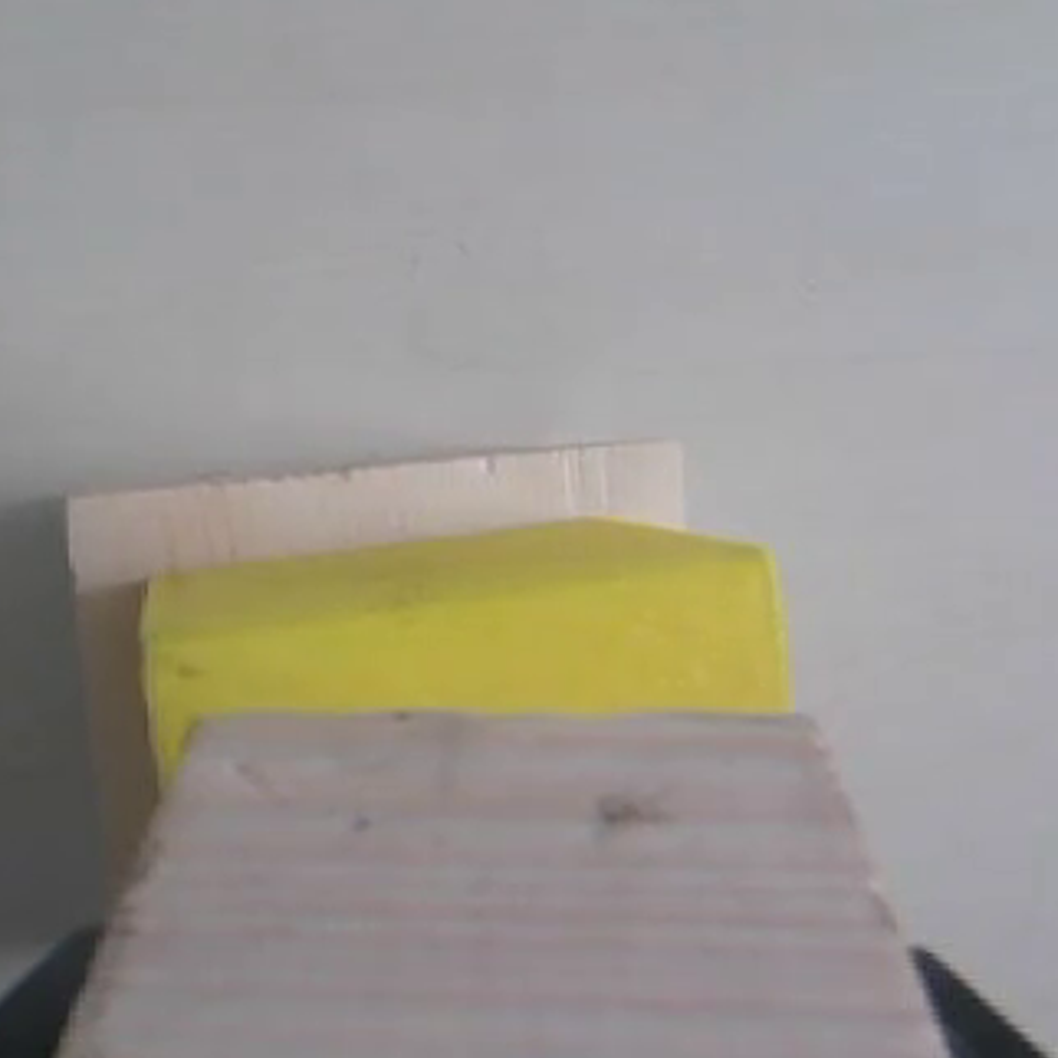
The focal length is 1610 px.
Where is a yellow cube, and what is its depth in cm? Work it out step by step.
Pixel: (583, 616)
Edges: (147, 672), (780, 604)
Apparent size = sqrt((780 - 147)^2 + (672 - 604)^2) = 637 px
Physical size ≈ 5.9 cm
Depth = focal length * physical size / apparent size = 1610 * 5.9 / 637 = 14.9 cm
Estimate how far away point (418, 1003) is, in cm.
8.7
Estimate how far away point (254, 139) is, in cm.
27.3
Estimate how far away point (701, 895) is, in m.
0.097
